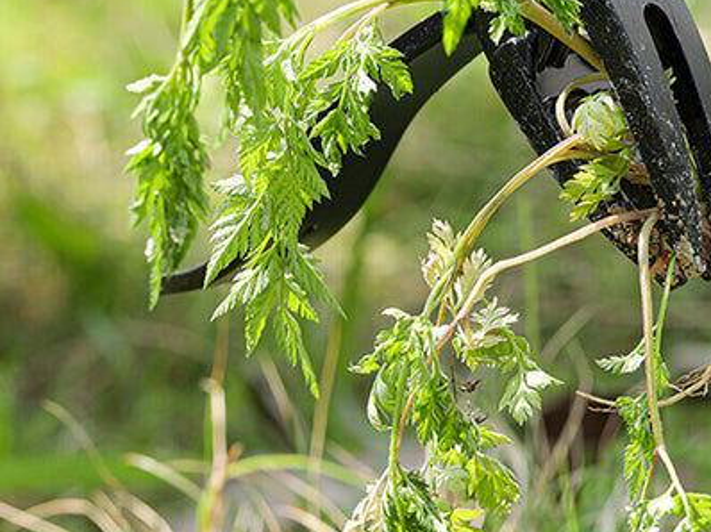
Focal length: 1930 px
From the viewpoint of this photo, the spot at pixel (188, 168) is 17.1 inches away.
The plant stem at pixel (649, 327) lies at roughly 18.4 inches from the camera.
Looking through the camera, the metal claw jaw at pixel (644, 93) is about 17.9 inches away.
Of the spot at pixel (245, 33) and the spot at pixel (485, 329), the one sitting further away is the spot at pixel (485, 329).
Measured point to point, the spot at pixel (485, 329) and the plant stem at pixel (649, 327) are 1.7 inches apart.
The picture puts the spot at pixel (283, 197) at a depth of 17.8 inches.
